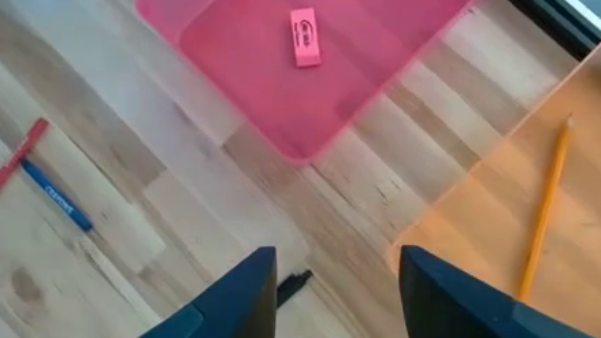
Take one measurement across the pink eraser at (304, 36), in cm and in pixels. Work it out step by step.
Physical size ~ 5.2 cm
Edge pixels: (302, 8), (308, 65)
Size in pixels = sqrt((308 - 302)**2 + (65 - 8)**2) = 57 px
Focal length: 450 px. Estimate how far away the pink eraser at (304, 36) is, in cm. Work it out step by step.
Depth = focal length * physical size / size in pixels = 450 * 5.2 / 57 = 41.1 cm
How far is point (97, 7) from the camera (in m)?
0.401
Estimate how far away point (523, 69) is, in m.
0.385
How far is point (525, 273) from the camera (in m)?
0.358
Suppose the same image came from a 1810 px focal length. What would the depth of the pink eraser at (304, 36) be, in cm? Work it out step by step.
Depth = focal length * physical size / size in pixels = 1810 * 5.2 / 57 = 165.1 cm
